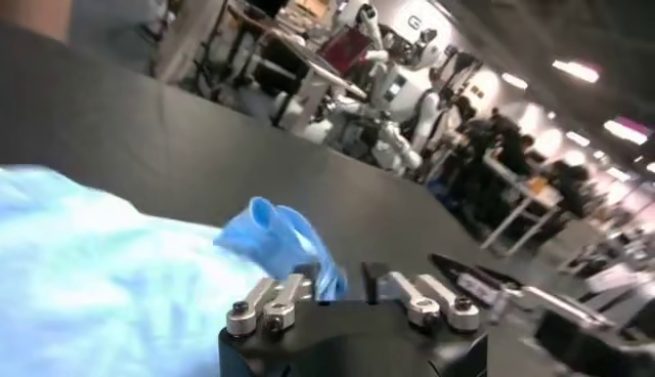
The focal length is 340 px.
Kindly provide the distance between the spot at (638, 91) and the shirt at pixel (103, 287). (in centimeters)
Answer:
Roughly 658.8 centimeters
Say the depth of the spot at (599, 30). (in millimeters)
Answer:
Roughly 4966 millimeters
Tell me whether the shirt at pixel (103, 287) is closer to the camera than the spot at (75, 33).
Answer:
Yes
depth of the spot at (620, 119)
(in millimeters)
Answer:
Roughly 5054 millimeters
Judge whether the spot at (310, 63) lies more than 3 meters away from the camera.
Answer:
No
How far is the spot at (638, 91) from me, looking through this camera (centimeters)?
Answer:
Roughly 474.3 centimeters
